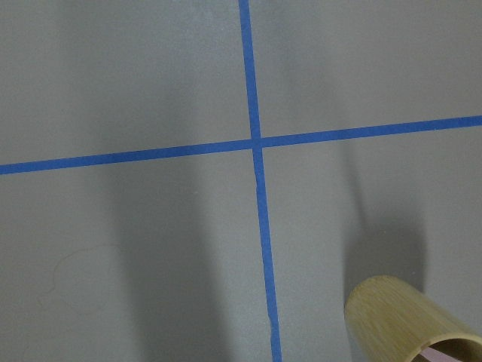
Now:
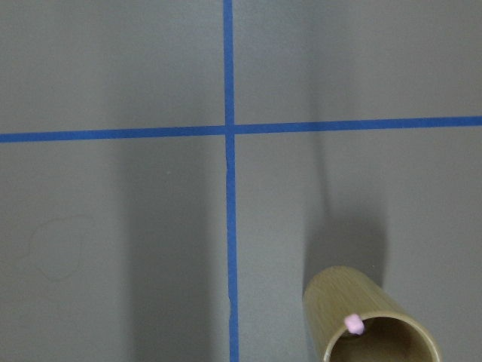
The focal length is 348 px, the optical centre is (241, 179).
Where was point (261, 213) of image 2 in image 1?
[296, 228]
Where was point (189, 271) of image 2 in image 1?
[225, 293]
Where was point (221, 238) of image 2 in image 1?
[256, 257]
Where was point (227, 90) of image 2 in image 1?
[250, 103]
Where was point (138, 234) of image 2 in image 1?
[168, 259]
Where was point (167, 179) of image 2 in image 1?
[194, 200]
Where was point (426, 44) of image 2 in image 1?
[453, 41]
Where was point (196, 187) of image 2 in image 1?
[225, 206]
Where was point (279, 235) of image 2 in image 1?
[315, 249]
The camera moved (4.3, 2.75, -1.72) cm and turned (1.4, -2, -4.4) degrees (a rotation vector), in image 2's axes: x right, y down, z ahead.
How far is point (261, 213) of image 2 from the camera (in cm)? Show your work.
Match in image 1: (296, 228)
Lens distortion: small
With the camera's turn undone = (296, 228) rotated by (-1.4, 2, 4.4) degrees = (304, 242)
Disparity in x = 304 - 261 = 43 px
Pixels from centre = 304 - 241 = 63 px
Depth = (focal length * move right - pixels from centre * move ahead) / disparity = (348 * 4.3 - 63 * (-1.72)) / 43 = (1496.4 - (-108.36)) / 43 = 1604.76 / 43 = 37.3 cm
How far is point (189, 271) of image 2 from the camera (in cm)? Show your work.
Match in image 1: (225, 293)
Lens distortion: small
With the camera's turn undone = (225, 293) rotated by (-1.4, 2, 4.4) degrees = (228, 301)
Disparity in x = 228 - 189 = 39 px
Pixels from centre = 228 - 241 = -13 px
Depth = (focal length * move right - pixels from centre * move ahead) / disparity = (348 * 4.3 - (-13) * (-1.72)) / 39 = (1496.4 - 22.36) / 39 = 1474.04 / 39 = 37.8 cm
